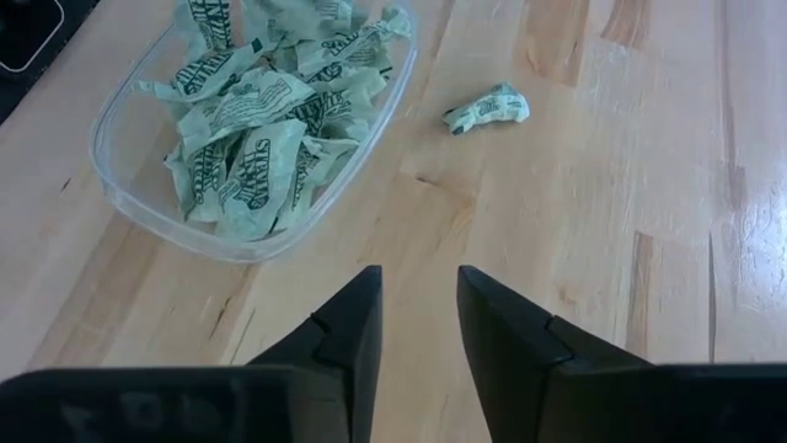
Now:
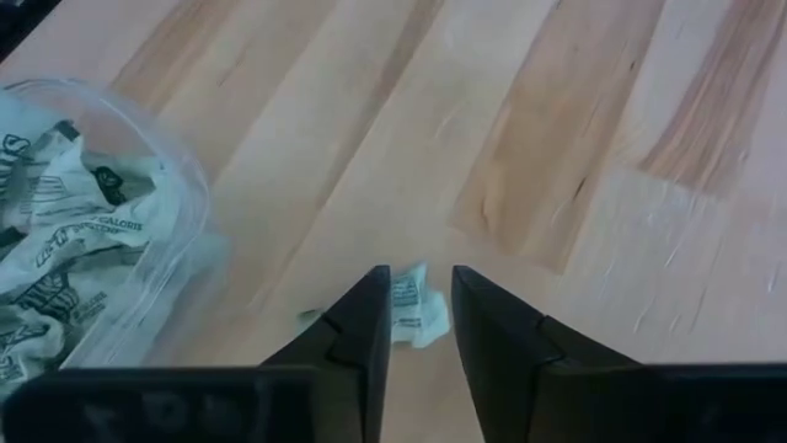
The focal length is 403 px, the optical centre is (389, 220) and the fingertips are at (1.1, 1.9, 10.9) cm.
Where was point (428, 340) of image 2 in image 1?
[523, 116]
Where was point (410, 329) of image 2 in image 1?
[515, 108]
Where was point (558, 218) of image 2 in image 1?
[568, 61]
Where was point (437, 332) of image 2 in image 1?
[526, 114]
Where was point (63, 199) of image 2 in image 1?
[336, 19]
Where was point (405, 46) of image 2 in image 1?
out of view
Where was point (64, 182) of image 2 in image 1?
[339, 8]
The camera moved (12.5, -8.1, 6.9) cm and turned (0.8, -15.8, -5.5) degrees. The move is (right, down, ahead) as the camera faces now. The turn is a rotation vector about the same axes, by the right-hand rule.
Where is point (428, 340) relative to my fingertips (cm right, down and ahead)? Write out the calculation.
In image 1: (523, 116)
Lens distortion: small
With the camera's turn undone = (523, 116) rotated by (-0.8, 15.8, 5.5) degrees = (673, 128)
Disparity in x = 673 - 428 = 245 px
Pixels from centre = 673 - 389 = 284 px
Depth = (focal length * move right - pixels from centre * move ahead) / disparity = (403 * 12.5 - 284 * 6.9) / 245 = (5037.5 - 1959.6) / 245 = 3077.9 / 245 = 12.6 cm
Right of the camera = (x - centre x) * depth / focal length = (428 - 389) * 12.6 / 403 = 1.2 cm
Down from the camera = (y - centre y) * depth / focal length = (340 - 220) * 12.6 / 403 = 3.8 cm
From the fingertips = (right, down, depth) - fingertips = (1.2, 3.8, 12.6) - (1.1, 1.9, 10.9) = (0.1, 1.9, 1.7) cm
Between the fingers? no
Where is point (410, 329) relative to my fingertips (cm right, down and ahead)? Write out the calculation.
In image 1: (515, 108)
Lens distortion: small
With the camera's turn undone = (515, 108) rotated by (-0.8, 15.8, 5.5) degrees = (663, 119)
Disparity in x = 663 - 410 = 253 px
Pixels from centre = 663 - 389 = 274 px
Depth = (focal length * move right - pixels from centre * move ahead) / disparity = (403 * 12.5 - 274 * 6.9) / 253 = (5037.5 - 1890.6) / 253 = 3146.9 / 253 = 12.4 cm
Right of the camera = (x - centre x) * depth / focal length = (410 - 389) * 12.4 / 403 = 0.6 cm
Down from the camera = (y - centre y) * depth / focal length = (329 - 220) * 12.4 / 403 = 3.4 cm
From the fingertips = (right, down, depth) - fingertips = (0.6, 3.4, 12.4) - (1.1, 1.9, 10.9) = (-0.5, 1.5, 1.5) cm
Between the fingers? no
